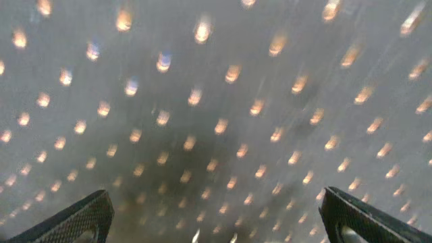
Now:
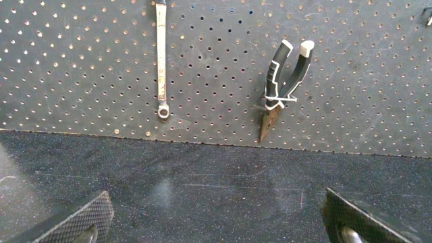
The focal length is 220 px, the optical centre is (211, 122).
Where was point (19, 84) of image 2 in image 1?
out of view
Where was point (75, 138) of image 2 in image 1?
out of view
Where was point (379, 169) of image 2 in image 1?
out of view
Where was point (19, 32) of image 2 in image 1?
out of view
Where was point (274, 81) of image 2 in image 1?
out of view
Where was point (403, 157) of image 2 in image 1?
out of view
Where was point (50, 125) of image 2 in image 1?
out of view
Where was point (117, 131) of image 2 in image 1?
out of view
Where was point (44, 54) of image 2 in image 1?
out of view
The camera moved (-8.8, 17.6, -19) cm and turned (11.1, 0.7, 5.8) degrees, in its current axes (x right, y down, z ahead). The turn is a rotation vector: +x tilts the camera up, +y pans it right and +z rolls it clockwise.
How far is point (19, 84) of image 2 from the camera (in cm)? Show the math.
Same point in image 1: out of view, so can't triangulate
Estimated depth ≈ 33.6 cm
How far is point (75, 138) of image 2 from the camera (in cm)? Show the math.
Same point in image 1: out of view, so can't triangulate
Estimated depth ≈ 36.1 cm
